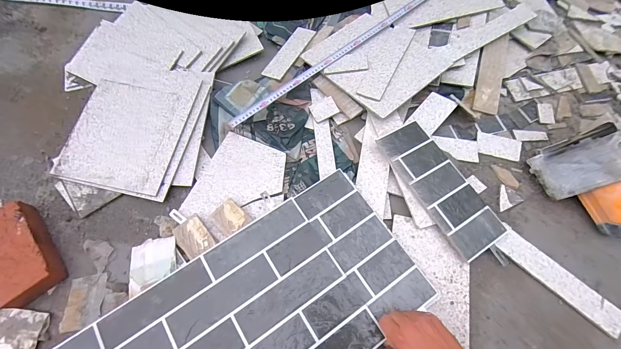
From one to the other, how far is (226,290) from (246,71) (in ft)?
1.882

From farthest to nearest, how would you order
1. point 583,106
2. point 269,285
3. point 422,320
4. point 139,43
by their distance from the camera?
point 139,43 > point 583,106 > point 269,285 > point 422,320

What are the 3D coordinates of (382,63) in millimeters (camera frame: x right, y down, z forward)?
(178, -272, 698)

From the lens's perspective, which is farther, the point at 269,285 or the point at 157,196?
the point at 157,196

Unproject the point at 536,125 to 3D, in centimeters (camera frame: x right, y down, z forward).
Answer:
(54.3, -11.7, 68.2)

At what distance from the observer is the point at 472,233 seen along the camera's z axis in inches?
22.28

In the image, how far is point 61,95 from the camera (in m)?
0.785

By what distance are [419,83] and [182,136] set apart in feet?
1.865

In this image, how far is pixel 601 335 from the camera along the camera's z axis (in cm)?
52.0

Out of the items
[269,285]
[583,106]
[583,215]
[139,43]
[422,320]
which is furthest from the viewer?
[139,43]

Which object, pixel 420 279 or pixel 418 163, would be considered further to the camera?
pixel 418 163

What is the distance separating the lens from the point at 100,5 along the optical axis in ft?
3.005

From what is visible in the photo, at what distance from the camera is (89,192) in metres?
0.649

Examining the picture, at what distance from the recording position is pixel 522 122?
2.259ft

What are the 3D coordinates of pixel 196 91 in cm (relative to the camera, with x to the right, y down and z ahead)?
(-28.1, -20.5, 69.8)

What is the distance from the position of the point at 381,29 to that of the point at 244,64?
0.386 meters

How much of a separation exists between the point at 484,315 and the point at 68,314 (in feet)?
2.627

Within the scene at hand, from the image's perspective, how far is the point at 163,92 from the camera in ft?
2.283

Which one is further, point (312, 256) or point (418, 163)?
point (418, 163)

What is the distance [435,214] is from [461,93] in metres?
0.348

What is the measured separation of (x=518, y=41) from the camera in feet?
2.423

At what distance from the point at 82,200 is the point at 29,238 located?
0.110 meters

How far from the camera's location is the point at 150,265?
561 millimetres
